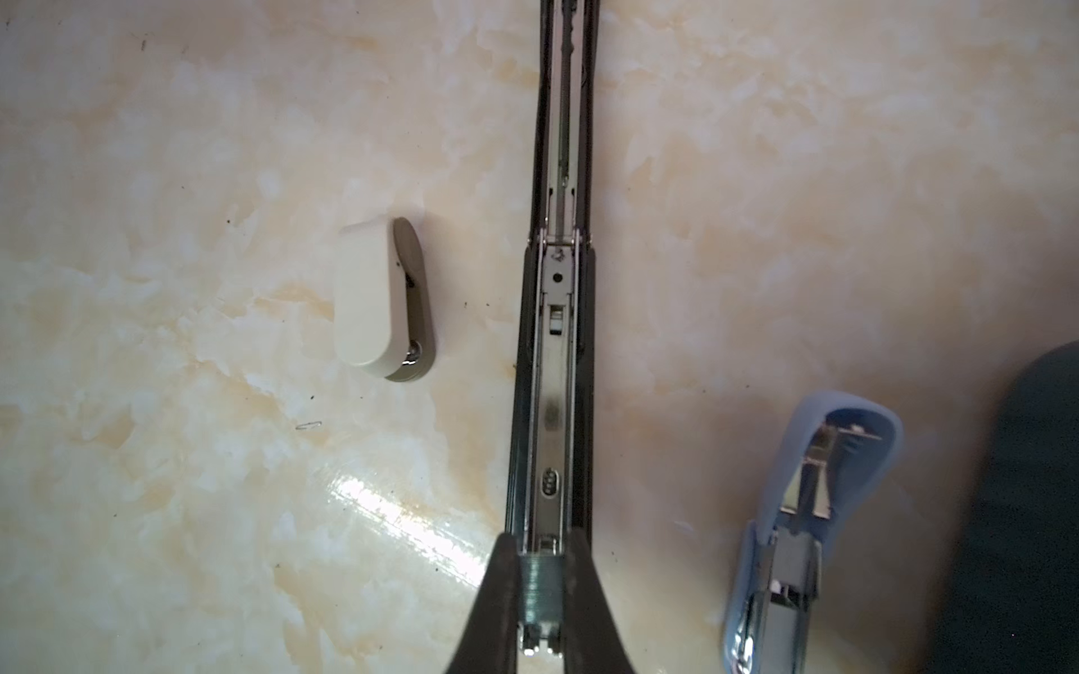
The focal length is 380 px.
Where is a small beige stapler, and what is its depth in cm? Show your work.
Pixel: (384, 335)
Endpoints: (369, 221), (389, 379)
Span in pixels = sqrt((389 - 369)^2 + (379 - 221)^2) = 159 px
Physical span: about 6.0 cm
Distance = focal length * physical span / span in pixels = 380 * 6.0 / 159 = 14.3 cm
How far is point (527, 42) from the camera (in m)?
0.19
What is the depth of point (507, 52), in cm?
19.1
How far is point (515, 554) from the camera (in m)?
0.08
